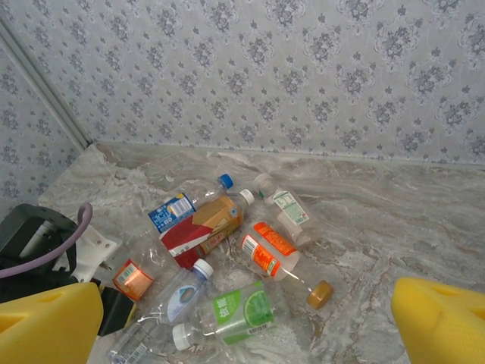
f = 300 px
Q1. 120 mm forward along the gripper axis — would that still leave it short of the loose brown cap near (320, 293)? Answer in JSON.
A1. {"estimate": true}

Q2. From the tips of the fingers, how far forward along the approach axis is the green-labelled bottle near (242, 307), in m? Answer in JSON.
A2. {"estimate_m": 0.215}

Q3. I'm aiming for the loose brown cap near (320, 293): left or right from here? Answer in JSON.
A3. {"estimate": "right"}

